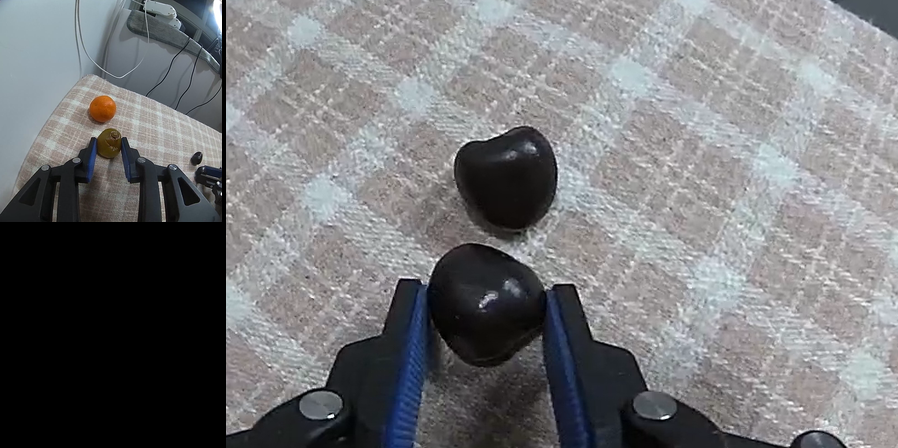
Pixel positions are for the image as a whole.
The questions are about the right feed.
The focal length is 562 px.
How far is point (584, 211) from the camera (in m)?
0.141
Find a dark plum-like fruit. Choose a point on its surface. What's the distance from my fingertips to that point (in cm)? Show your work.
Where the fingertips would meet: at (485, 314), depth ~ 12.9 cm
Dark plum-like fruit: at (486, 318), depth ~ 11.2 cm
Forward = object depth - fingertip depth = 11.2 - 12.9 = -1.7 cm
Right of the fingertips ~ 0.0 cm
Down from the fingertips ~ -0.4 cm
Straight-line distance = sqrt(forward**2 + right**2 + down**2) = sqrt((-1.7)**2 + 0.0**2 + (-0.4)**2) = 1.7 cm
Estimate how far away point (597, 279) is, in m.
0.132
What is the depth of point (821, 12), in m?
0.165
